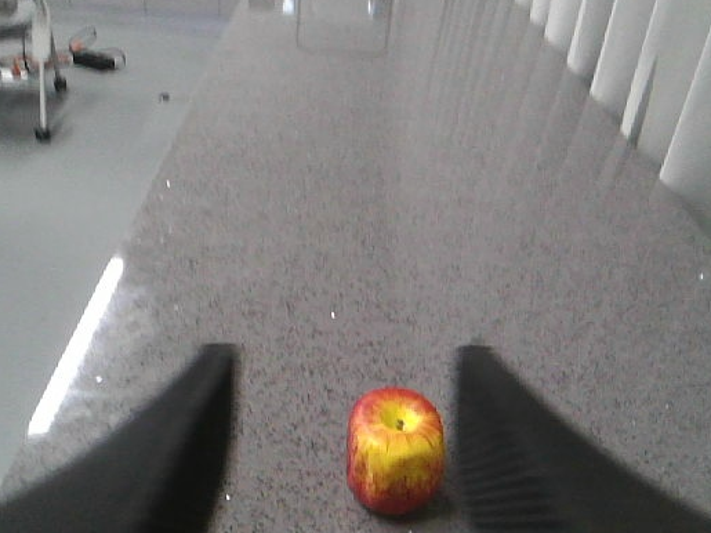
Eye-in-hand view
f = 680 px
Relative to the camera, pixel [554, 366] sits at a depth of 60.2 cm.
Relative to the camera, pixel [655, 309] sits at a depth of 68.8 cm.
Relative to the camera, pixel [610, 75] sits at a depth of 112.7 cm.
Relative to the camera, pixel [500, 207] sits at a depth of 82.1 cm.
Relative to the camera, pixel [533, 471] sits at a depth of 8.5 cm.
